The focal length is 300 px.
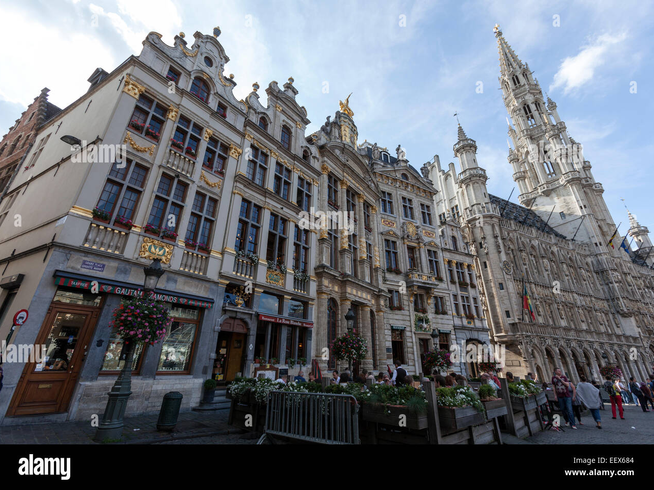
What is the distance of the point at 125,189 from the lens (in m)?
12.4

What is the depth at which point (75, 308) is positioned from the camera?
10197 mm

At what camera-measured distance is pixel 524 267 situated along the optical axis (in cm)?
4138

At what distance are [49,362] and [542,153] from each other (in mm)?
82710

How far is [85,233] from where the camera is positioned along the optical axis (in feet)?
35.2

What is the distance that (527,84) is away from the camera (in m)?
73.2

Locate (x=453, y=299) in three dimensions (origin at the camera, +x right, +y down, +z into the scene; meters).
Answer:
(12.72, 5.52, 30.26)

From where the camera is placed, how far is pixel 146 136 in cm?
1366

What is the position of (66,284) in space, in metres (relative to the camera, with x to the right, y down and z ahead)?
(-8.45, 1.30, 9.74)

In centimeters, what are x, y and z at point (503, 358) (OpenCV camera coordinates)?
(2015, 1289, 3420)

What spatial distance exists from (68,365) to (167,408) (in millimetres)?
4391

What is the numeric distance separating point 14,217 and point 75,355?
9.08 metres

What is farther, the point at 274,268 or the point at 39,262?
the point at 274,268

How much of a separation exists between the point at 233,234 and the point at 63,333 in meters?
7.72

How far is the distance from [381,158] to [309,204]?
16280 millimetres

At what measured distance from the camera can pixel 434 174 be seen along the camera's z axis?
55.4 meters

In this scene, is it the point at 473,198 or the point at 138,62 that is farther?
the point at 473,198

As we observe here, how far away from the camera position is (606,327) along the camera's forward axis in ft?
153

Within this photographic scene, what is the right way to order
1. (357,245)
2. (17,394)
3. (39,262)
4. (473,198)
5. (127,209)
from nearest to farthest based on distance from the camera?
1. (17,394)
2. (39,262)
3. (127,209)
4. (357,245)
5. (473,198)

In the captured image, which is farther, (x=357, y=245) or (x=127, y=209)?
(x=357, y=245)

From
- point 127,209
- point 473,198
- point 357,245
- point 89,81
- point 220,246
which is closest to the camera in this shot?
point 127,209

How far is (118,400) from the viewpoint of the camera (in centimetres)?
743

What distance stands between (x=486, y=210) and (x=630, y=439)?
119 ft
